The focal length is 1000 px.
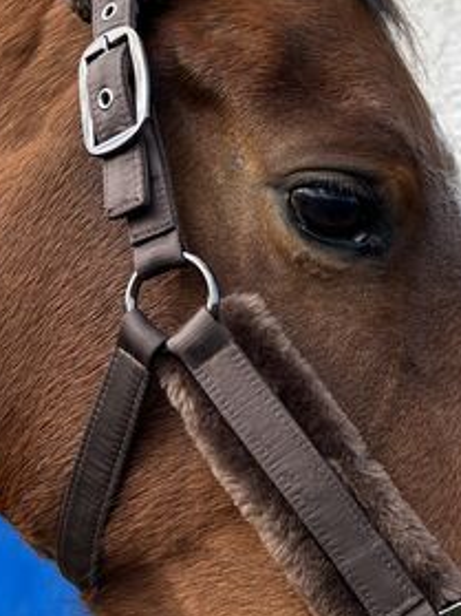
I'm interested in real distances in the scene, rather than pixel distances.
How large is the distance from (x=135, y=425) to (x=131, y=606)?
9.8 inches

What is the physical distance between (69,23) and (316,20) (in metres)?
0.35

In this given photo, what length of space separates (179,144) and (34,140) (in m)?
0.22

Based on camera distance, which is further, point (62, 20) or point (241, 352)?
point (62, 20)

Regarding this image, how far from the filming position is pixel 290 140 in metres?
1.26

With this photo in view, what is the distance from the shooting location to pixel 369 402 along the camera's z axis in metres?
1.20

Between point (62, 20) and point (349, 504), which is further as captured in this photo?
point (62, 20)

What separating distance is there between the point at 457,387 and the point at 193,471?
34cm

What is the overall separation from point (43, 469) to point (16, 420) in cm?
7

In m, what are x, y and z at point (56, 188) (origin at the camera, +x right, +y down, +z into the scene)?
(-0.23, -0.16, 1.33)

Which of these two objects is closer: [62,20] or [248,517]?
[248,517]

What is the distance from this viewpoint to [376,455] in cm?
118

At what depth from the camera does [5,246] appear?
4.37 feet

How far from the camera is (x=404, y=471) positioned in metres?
1.18

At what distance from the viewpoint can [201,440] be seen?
1194 millimetres

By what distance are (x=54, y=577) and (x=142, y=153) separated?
487 centimetres

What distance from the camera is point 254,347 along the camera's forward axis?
1.19 meters

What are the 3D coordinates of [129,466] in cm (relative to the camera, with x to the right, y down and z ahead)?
(-12, 20, 126)

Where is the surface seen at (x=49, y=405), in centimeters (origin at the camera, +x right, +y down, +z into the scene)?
(-23, 12, 130)

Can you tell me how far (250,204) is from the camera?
49.6 inches

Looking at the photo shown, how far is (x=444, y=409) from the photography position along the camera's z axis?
1205mm
